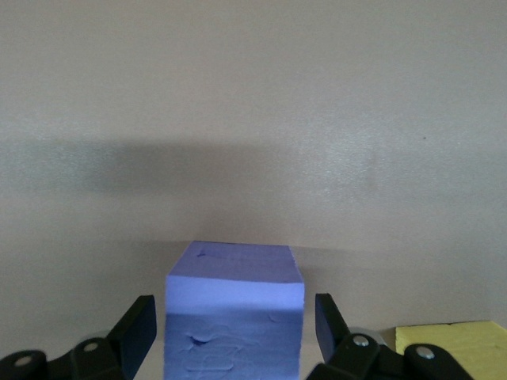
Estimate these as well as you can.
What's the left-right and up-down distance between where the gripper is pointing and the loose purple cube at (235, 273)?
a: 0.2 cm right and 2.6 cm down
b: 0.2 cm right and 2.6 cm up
b
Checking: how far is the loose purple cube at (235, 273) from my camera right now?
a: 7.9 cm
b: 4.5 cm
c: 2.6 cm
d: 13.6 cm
d
